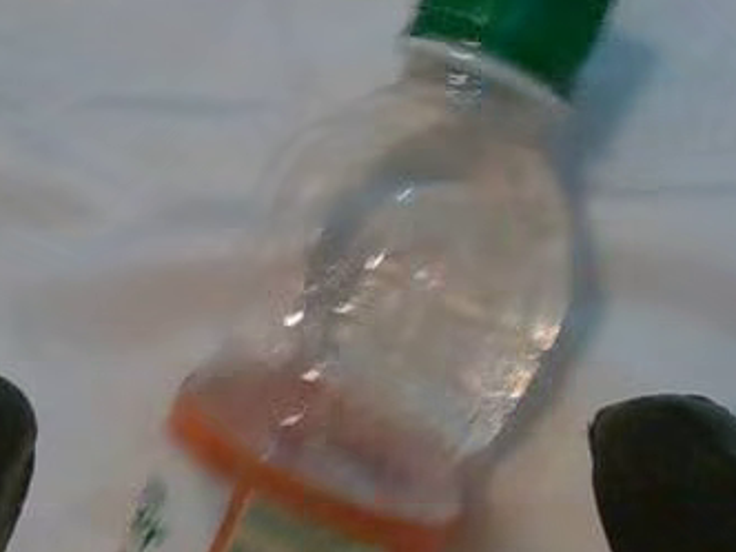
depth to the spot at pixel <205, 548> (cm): 14.4
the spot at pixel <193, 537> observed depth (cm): 14.5
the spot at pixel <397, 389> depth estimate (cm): 15.4
